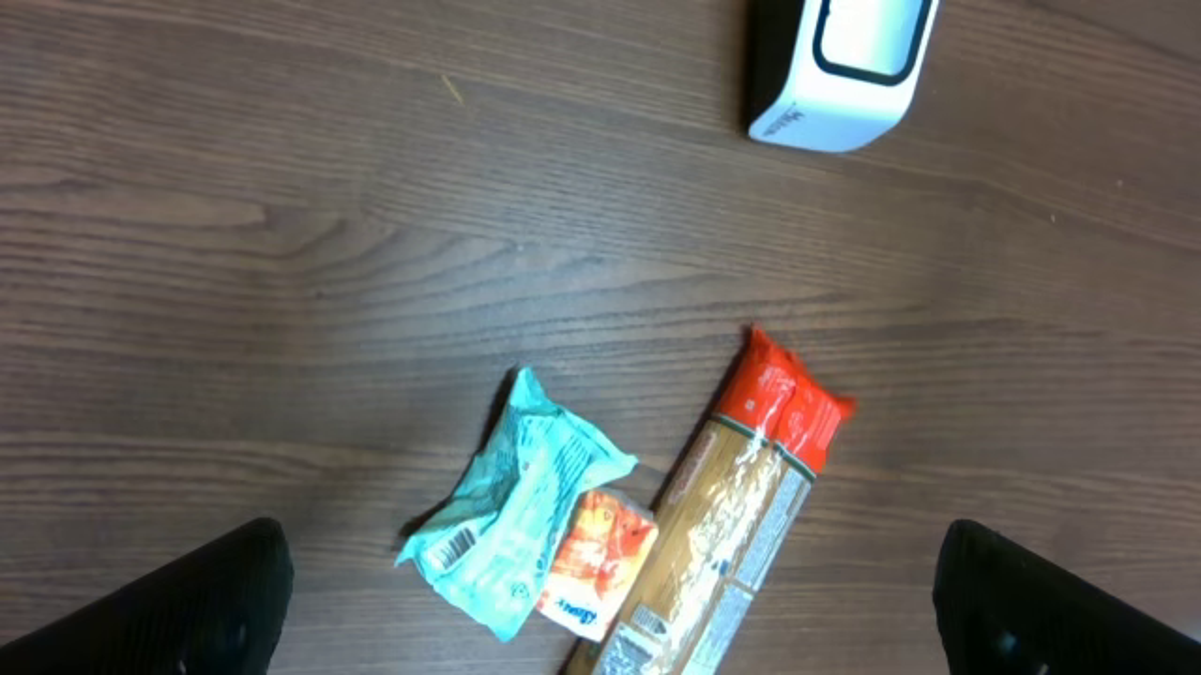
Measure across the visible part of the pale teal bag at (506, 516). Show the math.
Real size ≈ 12.0 cm
Edge pixels: (449, 598), (578, 416)
Size in pixels = √((578 - 449)² + (598 - 416)²) = 223 px
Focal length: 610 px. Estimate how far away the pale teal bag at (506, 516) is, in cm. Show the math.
Depth = focal length · real size / size in pixels = 610 · 12.0 / 223 = 32.8 cm
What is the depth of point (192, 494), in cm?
30.7
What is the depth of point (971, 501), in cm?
46.8
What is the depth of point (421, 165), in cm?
34.1
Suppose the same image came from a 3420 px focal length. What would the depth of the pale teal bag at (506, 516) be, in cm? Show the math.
Depth = focal length · real size / size in pixels = 3420 · 12.0 / 223 = 184.0 cm
